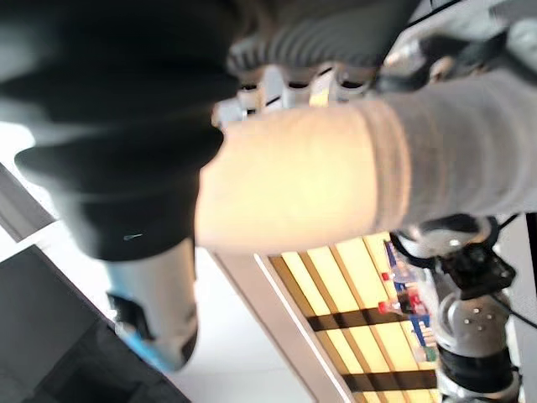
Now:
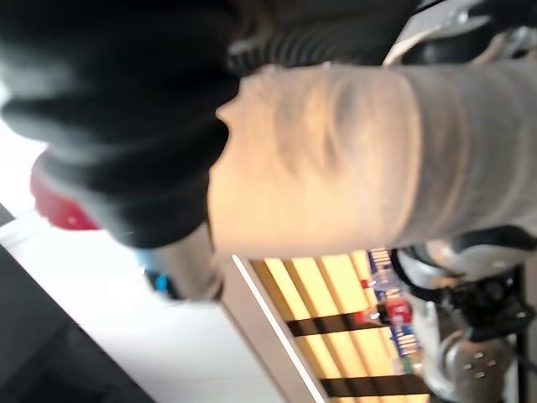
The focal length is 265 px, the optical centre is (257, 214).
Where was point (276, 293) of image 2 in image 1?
[296, 289]
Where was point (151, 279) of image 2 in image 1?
moved
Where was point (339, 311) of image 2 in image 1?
[359, 306]
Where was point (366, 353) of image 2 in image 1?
[387, 348]
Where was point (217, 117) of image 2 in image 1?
on the gripper
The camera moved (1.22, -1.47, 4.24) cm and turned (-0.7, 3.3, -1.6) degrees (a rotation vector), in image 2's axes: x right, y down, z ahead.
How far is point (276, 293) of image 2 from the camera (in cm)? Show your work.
In image 1: (296, 289)
Lens distortion: small
Corrected for the turn = (296, 289) rotated by (0.7, -3.3, 1.6) degrees = (278, 286)
Parallax in y = 286 - 293 = -7 px, too small to triangulate
Depth ≈ 106.2 cm
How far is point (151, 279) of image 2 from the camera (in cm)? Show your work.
In image 1: it moved, so can't triangulate
Depth ≈ 11.3 cm
